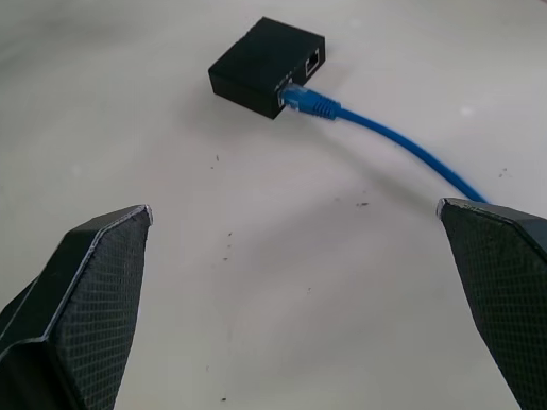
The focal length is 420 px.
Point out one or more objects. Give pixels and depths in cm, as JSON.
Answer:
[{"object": "blue plug", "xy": [305, 103], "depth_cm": 22.6}, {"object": "box", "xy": [270, 66], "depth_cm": 24.0}]

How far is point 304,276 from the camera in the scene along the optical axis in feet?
0.611

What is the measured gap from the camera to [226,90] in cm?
24.5

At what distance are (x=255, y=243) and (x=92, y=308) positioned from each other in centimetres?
13.2

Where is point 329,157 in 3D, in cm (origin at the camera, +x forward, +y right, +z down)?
(22.3, 3.0, -2.5)

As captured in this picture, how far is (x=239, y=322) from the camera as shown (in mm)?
176

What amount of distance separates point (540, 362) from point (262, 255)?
13.4 centimetres

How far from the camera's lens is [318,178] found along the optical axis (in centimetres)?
21.6

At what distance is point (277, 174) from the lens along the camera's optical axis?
0.722 ft

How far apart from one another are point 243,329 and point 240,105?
135 millimetres

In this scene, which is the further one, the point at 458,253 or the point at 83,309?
the point at 458,253

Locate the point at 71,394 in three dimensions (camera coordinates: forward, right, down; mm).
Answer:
(61, -30, 29)

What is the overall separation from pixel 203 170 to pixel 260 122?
1.76 inches

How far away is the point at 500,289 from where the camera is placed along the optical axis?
80 millimetres

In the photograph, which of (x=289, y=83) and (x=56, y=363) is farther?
(x=289, y=83)

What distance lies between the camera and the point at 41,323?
5.8cm

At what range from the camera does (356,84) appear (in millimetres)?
249

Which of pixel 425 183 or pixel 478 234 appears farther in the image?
pixel 425 183
